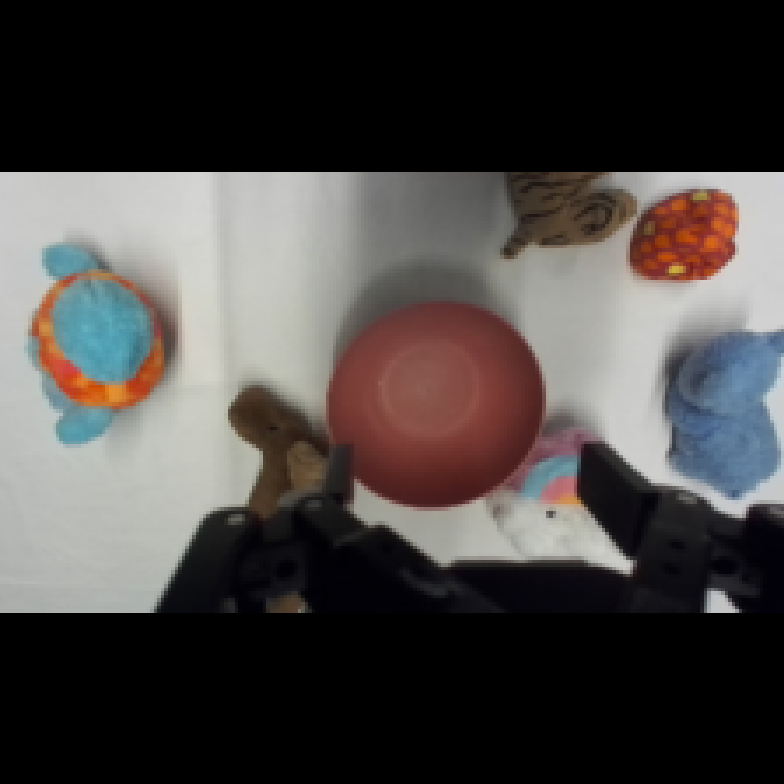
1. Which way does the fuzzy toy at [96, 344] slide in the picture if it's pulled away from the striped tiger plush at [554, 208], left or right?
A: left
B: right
A: left
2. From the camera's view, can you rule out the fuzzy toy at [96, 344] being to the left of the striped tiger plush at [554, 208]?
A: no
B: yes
A: no
